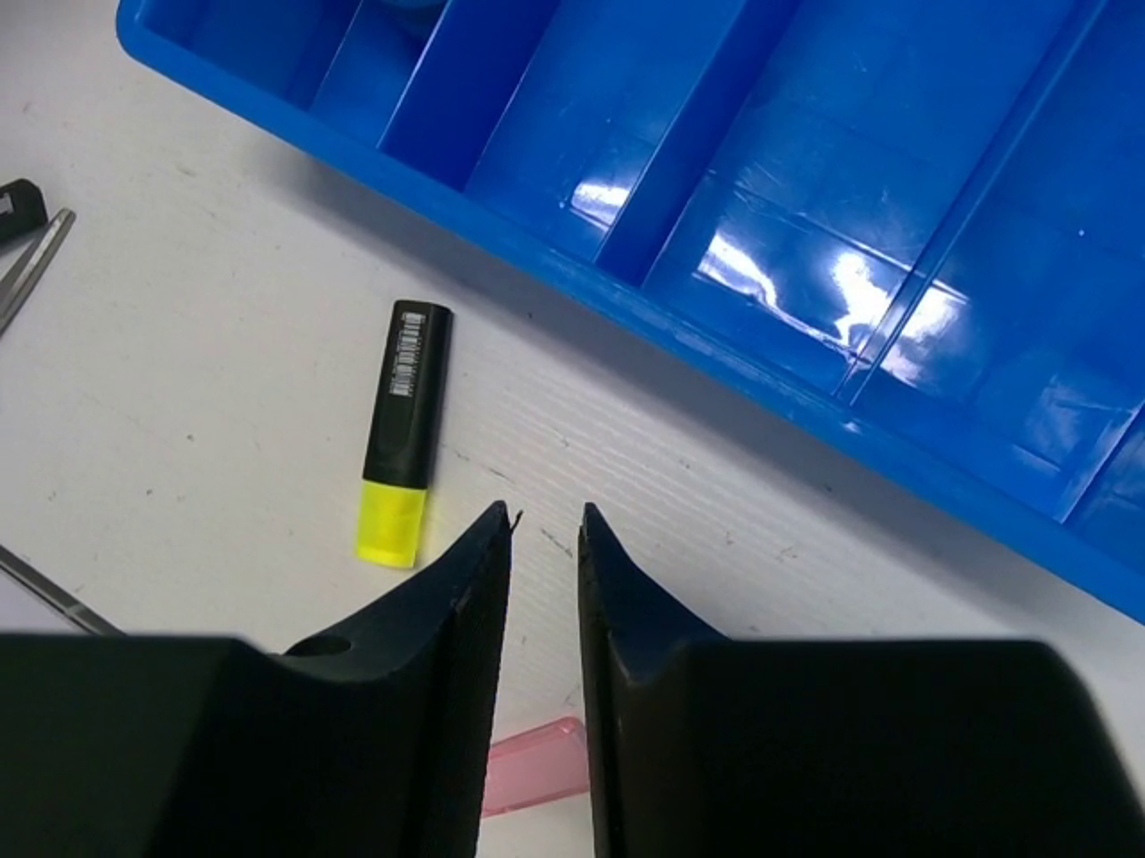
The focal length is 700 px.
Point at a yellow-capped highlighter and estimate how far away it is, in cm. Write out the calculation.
Position in the image: (398, 429)
Edge pixels: (383, 565), (425, 302)
Size in pixels = sqrt((425 - 383)^2 + (565 - 302)^2) = 266 px
Actual size: about 10.5 cm
Depth = focal length * actual size / size in pixels = 700 * 10.5 / 266 = 27.6 cm
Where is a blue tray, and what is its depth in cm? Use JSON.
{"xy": [591, 108], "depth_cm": 26.0}
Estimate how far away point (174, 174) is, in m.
0.316
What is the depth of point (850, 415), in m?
0.165
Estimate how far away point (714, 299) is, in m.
0.250
